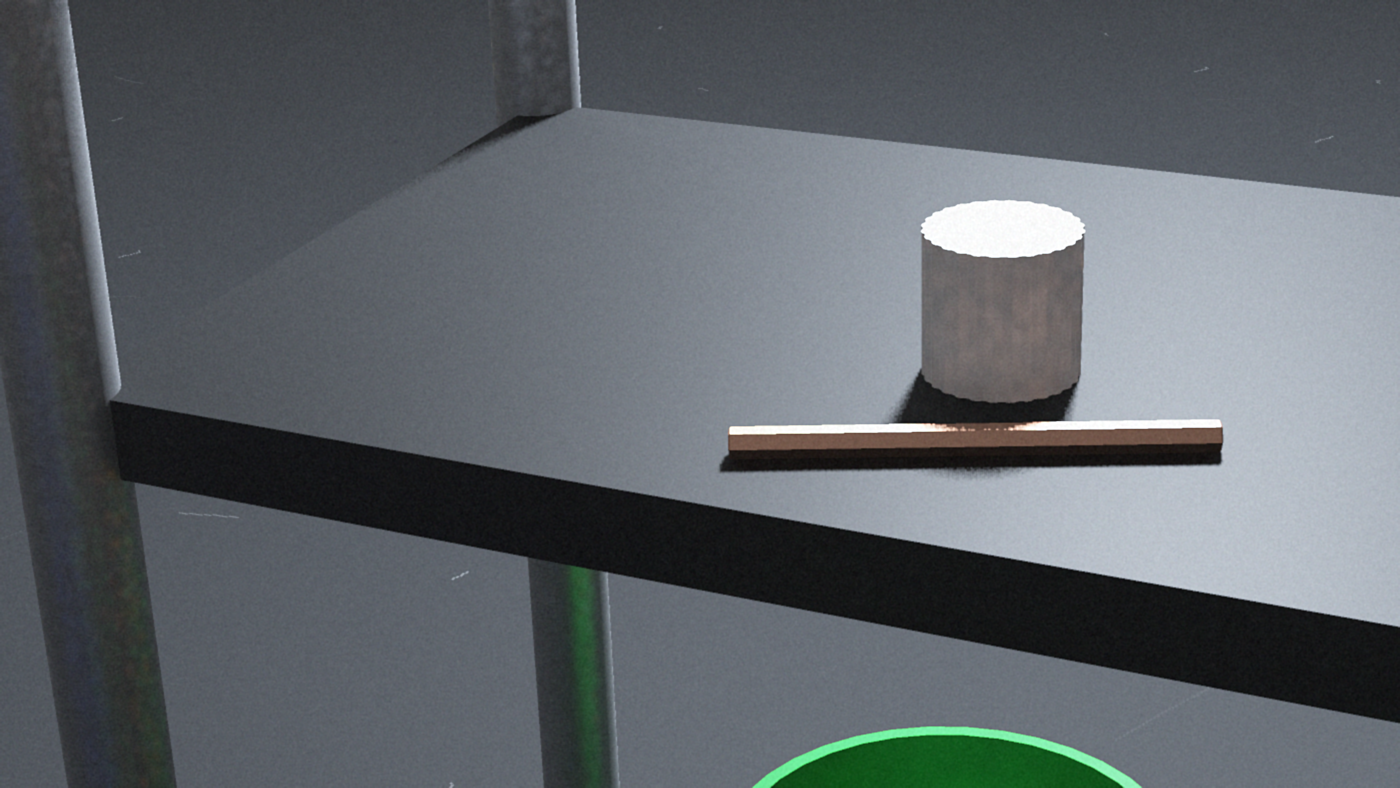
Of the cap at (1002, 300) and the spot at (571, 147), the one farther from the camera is the spot at (571, 147).
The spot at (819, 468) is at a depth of 15.4in.
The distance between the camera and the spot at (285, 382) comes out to 16.9in.
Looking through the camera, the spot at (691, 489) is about 15.2in away.
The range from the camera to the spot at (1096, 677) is 30.0in.
